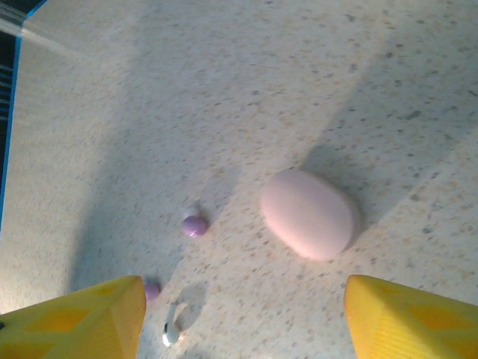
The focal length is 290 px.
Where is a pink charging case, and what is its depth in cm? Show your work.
Pixel: (310, 212)
Edges: (267, 182), (350, 245)
Apparent size = √((350 − 267)² + (245 − 182)²) = 104 px
Real size ≈ 5.9 cm
Depth = focal length × real size ÷ apparent size = 290 × 5.9 ÷ 104 = 16.5 cm
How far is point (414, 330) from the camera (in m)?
0.059
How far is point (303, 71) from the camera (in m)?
0.198
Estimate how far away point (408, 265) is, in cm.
15.2
